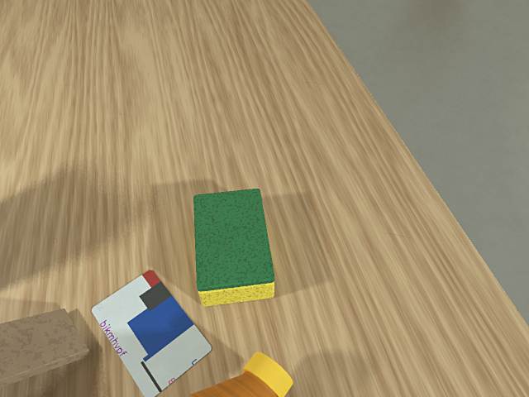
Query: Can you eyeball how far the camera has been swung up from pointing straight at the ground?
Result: 38 degrees.
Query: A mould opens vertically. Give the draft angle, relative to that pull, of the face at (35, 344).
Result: 52 degrees.
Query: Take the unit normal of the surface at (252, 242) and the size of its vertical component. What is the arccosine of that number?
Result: 0 degrees.
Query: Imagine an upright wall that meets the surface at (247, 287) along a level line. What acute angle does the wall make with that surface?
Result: 1 degree.
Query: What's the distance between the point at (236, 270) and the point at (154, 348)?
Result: 0.08 meters.
